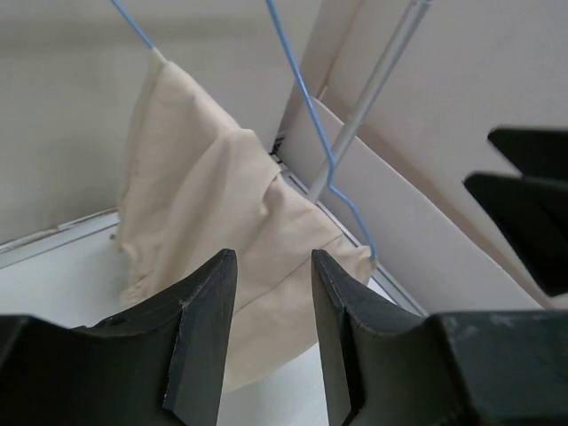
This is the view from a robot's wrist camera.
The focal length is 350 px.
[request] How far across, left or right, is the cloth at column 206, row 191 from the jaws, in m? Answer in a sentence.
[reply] Measured sideways from the fingers, the position of the cloth at column 206, row 191 is 0.064 m to the left.
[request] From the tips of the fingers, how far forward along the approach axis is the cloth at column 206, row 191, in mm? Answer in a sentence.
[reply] The gripper's remaining advance to be level with the cloth at column 206, row 191 is 127 mm.
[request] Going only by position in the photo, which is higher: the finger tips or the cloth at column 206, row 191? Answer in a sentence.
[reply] The cloth at column 206, row 191 is higher in the photo.
